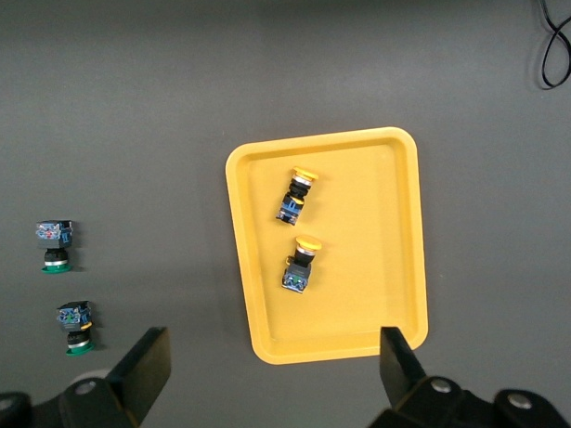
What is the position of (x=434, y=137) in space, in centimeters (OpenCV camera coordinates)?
(21.4, -11.0, 51.1)

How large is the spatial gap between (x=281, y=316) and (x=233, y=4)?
1.517 ft

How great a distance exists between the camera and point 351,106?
1.672 ft

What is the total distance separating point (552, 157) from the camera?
0.508 meters

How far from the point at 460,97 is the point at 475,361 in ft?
1.350

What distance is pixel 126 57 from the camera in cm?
51.3

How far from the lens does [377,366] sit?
1.895 feet

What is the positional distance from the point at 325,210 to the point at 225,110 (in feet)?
0.678

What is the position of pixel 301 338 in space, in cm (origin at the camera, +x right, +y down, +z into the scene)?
(2.5, 19.9, 57.3)

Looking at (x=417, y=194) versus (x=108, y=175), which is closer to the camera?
(x=417, y=194)

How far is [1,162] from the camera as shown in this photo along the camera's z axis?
54.8 cm

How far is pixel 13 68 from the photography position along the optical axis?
20.61 inches

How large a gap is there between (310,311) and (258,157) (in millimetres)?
252

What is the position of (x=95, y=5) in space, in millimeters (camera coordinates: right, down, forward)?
(-267, -294, 503)

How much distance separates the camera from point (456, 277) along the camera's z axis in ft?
1.789

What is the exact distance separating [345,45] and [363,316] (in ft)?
1.318

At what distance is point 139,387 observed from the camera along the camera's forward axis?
0.411 ft

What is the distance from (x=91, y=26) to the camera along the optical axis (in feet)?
1.669

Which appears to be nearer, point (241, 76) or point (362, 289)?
point (241, 76)

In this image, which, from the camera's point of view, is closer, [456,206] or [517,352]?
[456,206]

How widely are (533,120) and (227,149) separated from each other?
0.440 meters
